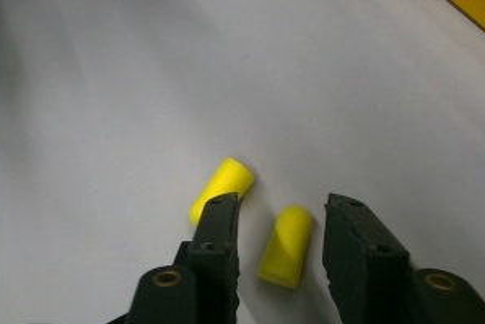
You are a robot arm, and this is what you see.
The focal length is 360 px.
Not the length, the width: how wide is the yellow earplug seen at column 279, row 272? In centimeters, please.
1.1 cm
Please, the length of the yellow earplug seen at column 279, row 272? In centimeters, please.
2.5 cm
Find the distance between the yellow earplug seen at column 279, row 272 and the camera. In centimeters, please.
10.1 cm
